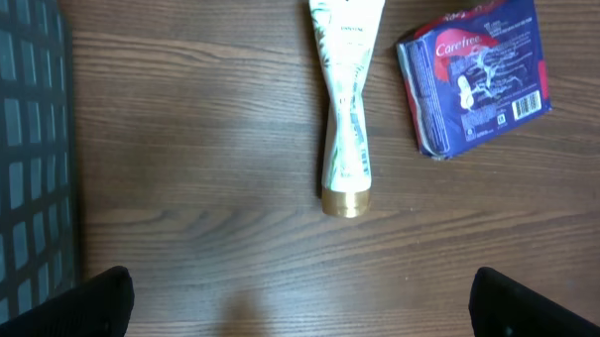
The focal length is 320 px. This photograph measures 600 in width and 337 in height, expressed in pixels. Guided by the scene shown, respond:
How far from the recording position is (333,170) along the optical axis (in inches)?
11.67

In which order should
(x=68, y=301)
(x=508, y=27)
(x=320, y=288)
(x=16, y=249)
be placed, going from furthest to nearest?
(x=320, y=288) → (x=508, y=27) → (x=16, y=249) → (x=68, y=301)

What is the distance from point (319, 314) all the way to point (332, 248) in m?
0.079

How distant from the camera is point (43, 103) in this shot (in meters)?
0.217

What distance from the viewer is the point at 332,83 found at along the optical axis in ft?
0.946

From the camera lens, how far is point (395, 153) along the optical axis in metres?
0.352

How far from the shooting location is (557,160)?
15.45 inches

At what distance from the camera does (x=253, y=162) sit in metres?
0.326

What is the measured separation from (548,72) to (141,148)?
17.94 inches

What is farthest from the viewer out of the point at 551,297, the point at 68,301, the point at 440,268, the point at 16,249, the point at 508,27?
the point at 551,297

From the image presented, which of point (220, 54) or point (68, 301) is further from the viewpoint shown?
point (220, 54)

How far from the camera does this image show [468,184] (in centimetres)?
37.4

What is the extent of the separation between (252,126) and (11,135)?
185 millimetres

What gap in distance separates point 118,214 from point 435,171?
0.337m

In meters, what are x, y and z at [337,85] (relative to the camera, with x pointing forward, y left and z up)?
(0.287, -0.033, 0.073)

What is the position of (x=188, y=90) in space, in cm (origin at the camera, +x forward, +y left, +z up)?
(30.6, 10.6, 7.4)

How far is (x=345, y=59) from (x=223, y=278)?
24.8 centimetres

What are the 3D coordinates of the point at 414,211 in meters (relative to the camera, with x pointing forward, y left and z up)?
(0.366, -0.129, -0.049)

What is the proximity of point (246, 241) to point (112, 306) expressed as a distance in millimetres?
253

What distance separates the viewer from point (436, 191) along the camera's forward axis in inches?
14.47

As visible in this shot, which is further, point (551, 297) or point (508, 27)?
point (551, 297)

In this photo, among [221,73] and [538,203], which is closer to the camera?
[221,73]

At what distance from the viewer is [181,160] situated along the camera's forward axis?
1.026ft
